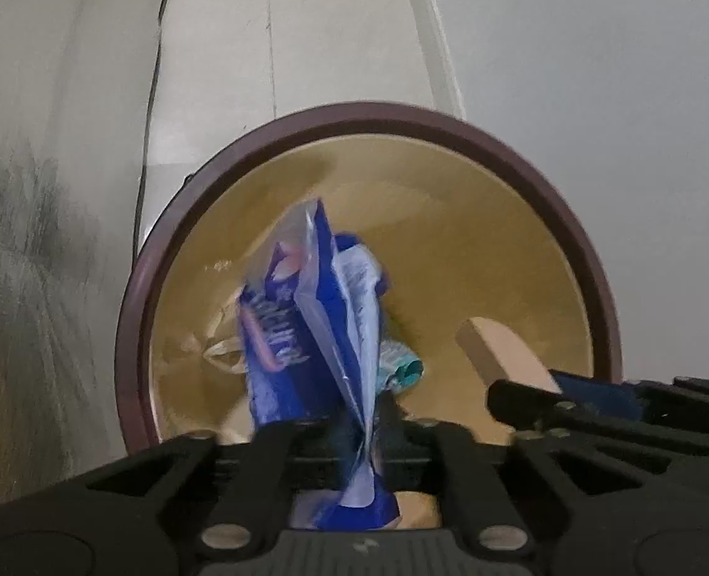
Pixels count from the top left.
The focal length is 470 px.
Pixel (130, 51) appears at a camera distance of 0.490 m.
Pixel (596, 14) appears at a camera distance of 0.457 m.
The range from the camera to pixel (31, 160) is 0.240 m.
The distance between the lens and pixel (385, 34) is 0.831 m.
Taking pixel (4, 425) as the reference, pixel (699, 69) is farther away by 0.154 m.
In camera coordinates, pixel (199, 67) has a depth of 0.701 m.
